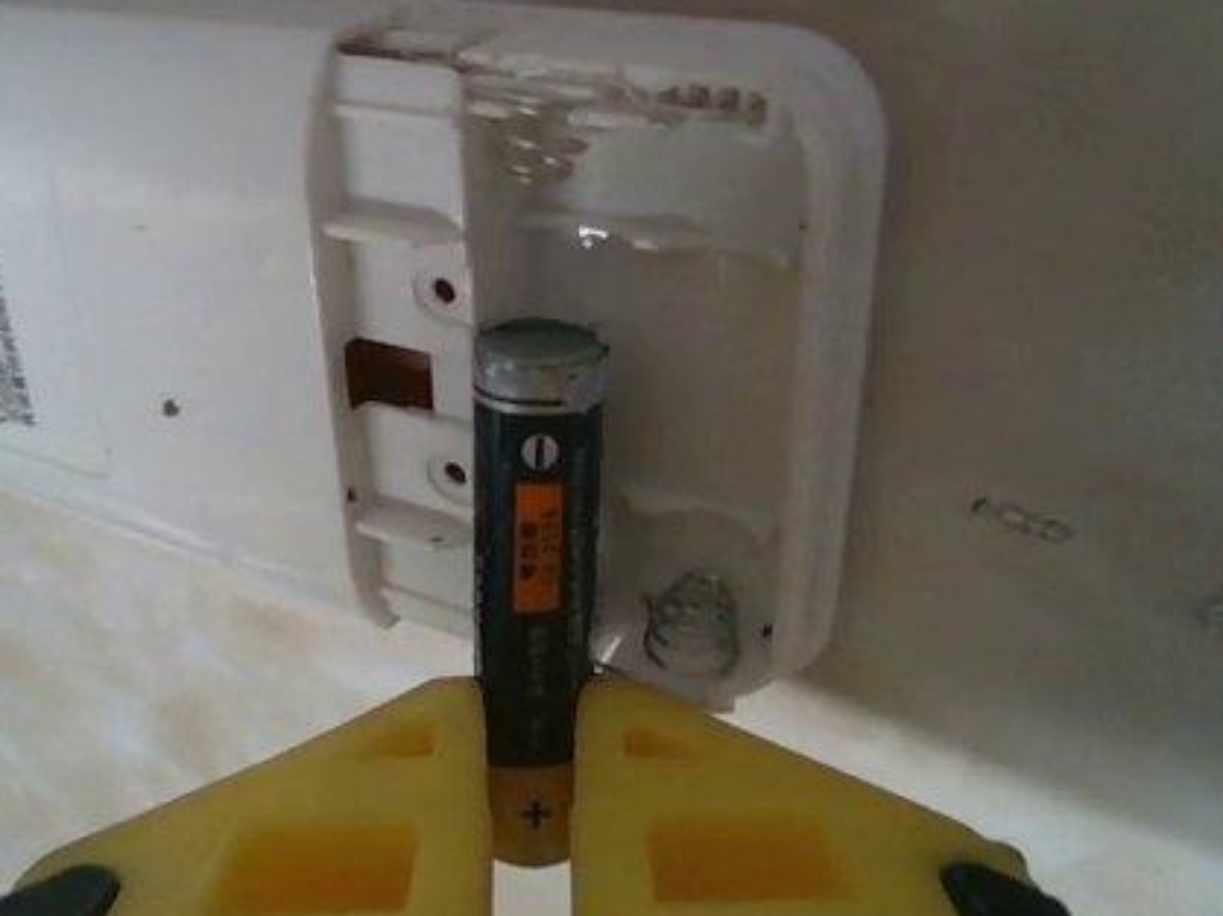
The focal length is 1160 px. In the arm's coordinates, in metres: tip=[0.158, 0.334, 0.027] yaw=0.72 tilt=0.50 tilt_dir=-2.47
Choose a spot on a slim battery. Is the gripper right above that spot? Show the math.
Slim battery: pixel (533, 528)
Going straight down, the gripper lands at: (615, 618)
Offset right in the image ≈ 0.000 m
Offset up in the image ≈ 0.021 m
Image right, in the arm's axes = (cos(yaw), sin(yaw)) = (cos(0.72), sin(0.72)) = (0.752, 0.659)
Image up, in the arm's axes = (-sin(yaw), cos(yaw)) = (-0.659, 0.752)
Move = offset right × image right + offset up × image up = 0.000 × (0.752, 0.659) + 0.021 × (-0.659, 0.752) = (-0.014, 0.016) m
Target = tip + move = (0.158, 0.334) + (-0.014, 0.016) = (0.144, 0.350) m
Length of the move = √((-0.014)² + 0.016²) = 0.021 m
Lined up (within 0.02 m)? 0.021 ≥ 0.02, so no
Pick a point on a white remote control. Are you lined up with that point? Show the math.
White remote control: pixel (21, 297)
Going straight down, the gripper lands at: (615, 618)
Offset right in the image ≈ -0.049 m
Offset up in the image ≈ 0.030 m
Image right, in the arm's axes = (cos(yaw), sin(yaw)) = (cos(0.72), sin(0.72)) = (0.752, 0.659)
Image up, in the arm's axes = (-sin(yaw), cos(yaw)) = (-0.659, 0.752)
Move = offset right × image right + offset up × image up = -0.049 × (0.752, 0.659) + 0.030 × (-0.659, 0.752) = (-0.057, -0.010) m
Target = tip + move = (0.158, 0.334) + (-0.057, -0.010) = (0.101, 0.324) m
Length of the move = √((-0.057)² + (-0.010)²) = 0.058 m
Lined up (within 0.02 m)? 0.058 ≥ 0.02, so no
